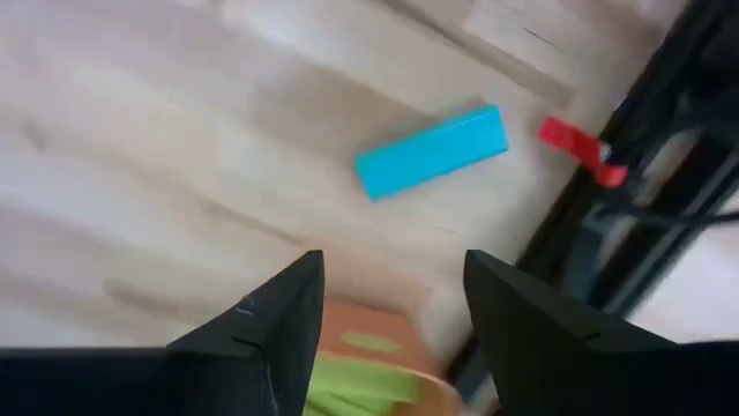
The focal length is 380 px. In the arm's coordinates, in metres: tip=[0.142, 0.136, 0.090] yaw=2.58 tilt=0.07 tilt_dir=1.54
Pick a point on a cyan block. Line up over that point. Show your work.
Cyan block: pixel (431, 153)
Spot straight below the gripper: (381, 169)
Gap right in the picture ≈ 0.024 m
Gap up in the picture ≈ 0.008 m
Picture right, in the arm's axes = (cos(yaw), sin(yaw)) = (cos(2.58), sin(2.58)) = (-0.846, 0.533)
Picture up, in the arm's axes = (-sin(yaw), cos(yaw)) = (-0.533, -0.846)
Move = gap right × picture right + gap up × picture up = 0.024 × (-0.846, 0.533) + 0.008 × (-0.533, -0.846) = (-0.025, 0.006) m
Target = tip + move = (0.142, 0.136) + (-0.025, 0.006) = (0.117, 0.142) m
Length of the move = √((-0.025)² + 0.006²) = 0.026 m
Lined up already (within 0.02 m)? 0.026 ≥ 0.02, so no
